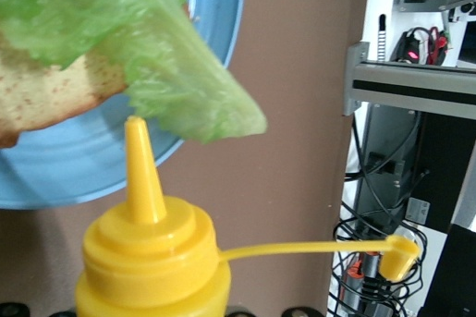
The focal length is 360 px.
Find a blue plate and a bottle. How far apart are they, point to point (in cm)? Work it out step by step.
Blue plate: pixel (69, 163), depth ≈ 16.7 cm
Bottle: pixel (152, 292), depth ≈ 9.3 cm
Offset across the image ≈ 5.8 cm
Depth offset = 16.7 - 9.3 = 7.4 cm
Total distance = √(offset across the image² + depth offset²) = √(5.8² + 7.4²) = 9.4 cm
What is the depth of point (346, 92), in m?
0.414
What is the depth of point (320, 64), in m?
0.357
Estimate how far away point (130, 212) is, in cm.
10.1
